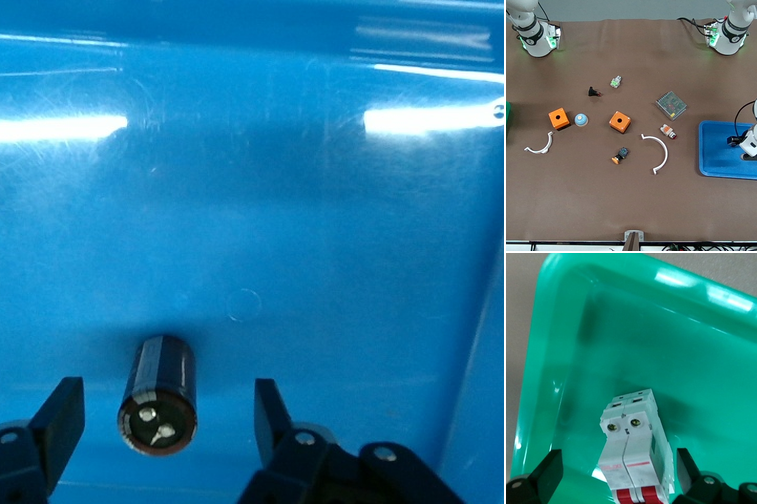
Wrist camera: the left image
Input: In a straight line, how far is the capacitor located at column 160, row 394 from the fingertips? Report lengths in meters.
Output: about 0.015 m
